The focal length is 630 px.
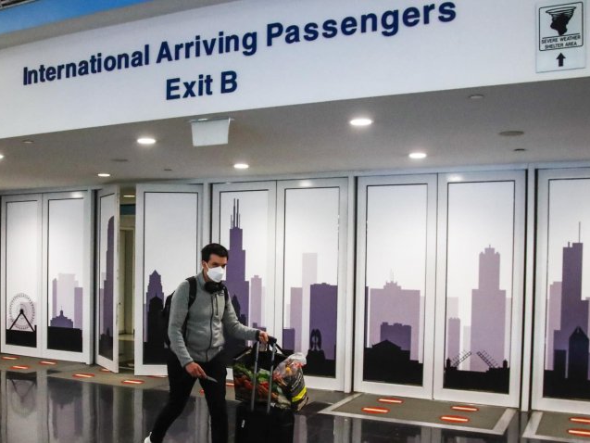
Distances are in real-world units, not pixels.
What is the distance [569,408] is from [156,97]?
5.17 m

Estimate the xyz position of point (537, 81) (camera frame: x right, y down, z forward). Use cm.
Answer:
(135, -78, 351)

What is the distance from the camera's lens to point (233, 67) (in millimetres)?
4371

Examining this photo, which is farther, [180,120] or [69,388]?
[69,388]

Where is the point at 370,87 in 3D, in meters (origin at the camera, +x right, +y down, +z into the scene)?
(0.47, -0.83, 3.91)

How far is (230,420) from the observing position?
615 cm

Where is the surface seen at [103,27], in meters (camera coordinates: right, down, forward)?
(-1.51, -1.53, 4.97)

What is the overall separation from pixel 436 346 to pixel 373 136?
295 centimetres

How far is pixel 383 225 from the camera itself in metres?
7.38

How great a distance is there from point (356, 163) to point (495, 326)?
2335 mm

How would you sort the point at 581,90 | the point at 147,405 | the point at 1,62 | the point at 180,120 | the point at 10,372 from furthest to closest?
the point at 10,372 > the point at 147,405 > the point at 1,62 > the point at 180,120 > the point at 581,90

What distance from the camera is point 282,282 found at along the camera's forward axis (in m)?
7.87

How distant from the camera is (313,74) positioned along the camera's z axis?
4.09m

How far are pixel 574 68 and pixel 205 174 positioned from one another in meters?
5.27

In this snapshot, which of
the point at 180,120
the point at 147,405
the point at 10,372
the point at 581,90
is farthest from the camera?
the point at 10,372

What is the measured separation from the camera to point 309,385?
25.1 feet

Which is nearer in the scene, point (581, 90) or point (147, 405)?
point (581, 90)

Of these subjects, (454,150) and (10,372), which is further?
(10,372)

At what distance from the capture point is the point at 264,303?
7.98 meters

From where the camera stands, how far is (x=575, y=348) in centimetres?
656

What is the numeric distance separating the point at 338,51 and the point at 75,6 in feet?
6.95

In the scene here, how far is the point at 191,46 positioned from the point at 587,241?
4.51 meters

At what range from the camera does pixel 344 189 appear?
7.56 m
